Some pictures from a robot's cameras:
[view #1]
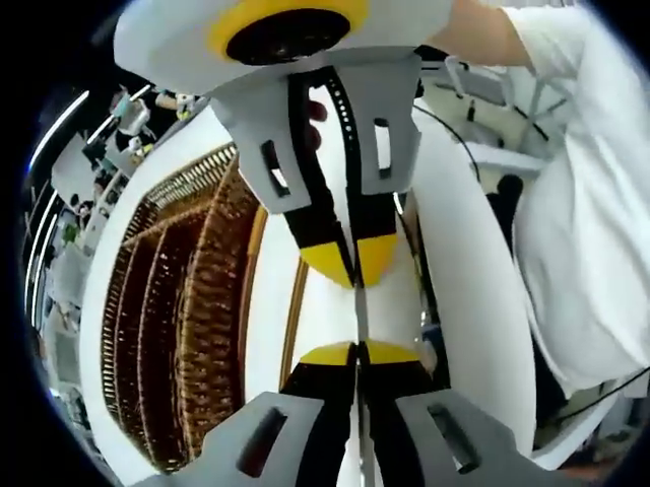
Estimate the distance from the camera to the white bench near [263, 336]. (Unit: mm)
139 millimeters
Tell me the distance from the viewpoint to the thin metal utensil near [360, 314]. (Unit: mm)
133 millimeters
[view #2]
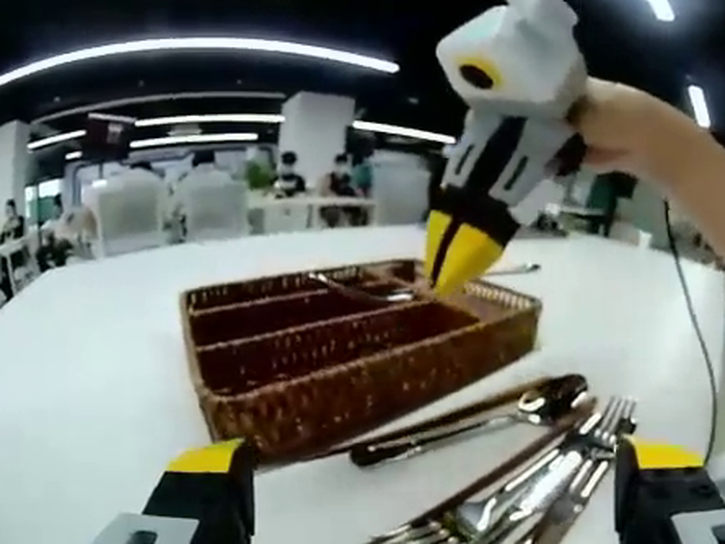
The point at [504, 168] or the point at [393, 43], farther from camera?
the point at [393, 43]
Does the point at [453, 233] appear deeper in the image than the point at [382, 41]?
no
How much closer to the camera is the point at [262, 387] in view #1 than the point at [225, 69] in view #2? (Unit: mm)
3447 millimeters
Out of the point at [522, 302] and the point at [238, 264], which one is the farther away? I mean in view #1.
the point at [238, 264]
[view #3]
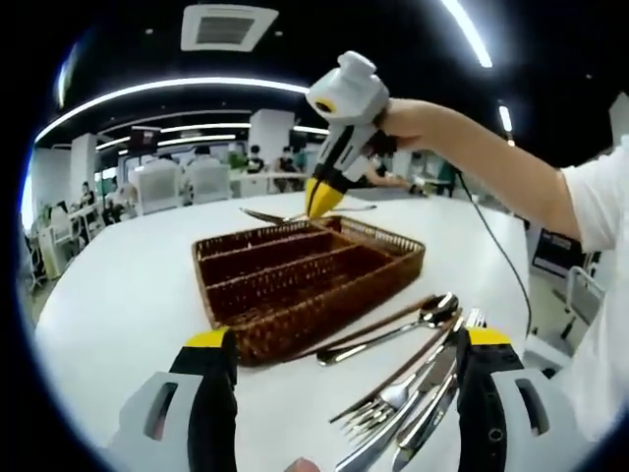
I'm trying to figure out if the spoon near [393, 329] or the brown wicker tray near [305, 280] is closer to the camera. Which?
the spoon
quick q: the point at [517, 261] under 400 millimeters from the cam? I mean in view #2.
no
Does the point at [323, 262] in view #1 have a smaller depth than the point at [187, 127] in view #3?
yes
